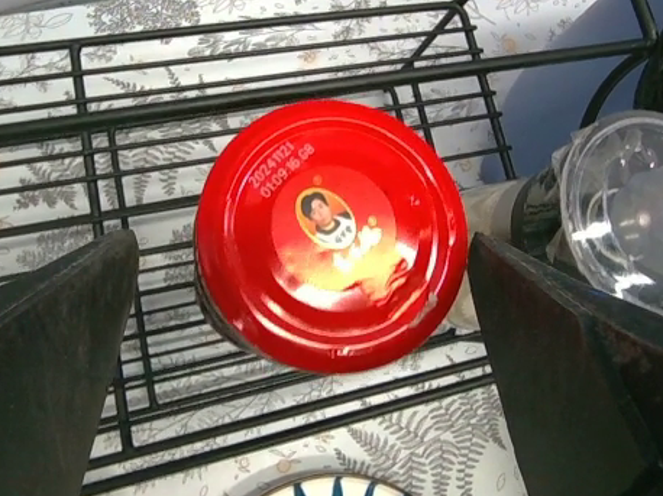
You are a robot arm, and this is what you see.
**how much to nudge the hand left or right for the red-lidded jar at (330, 232)**
right: 0.006 m

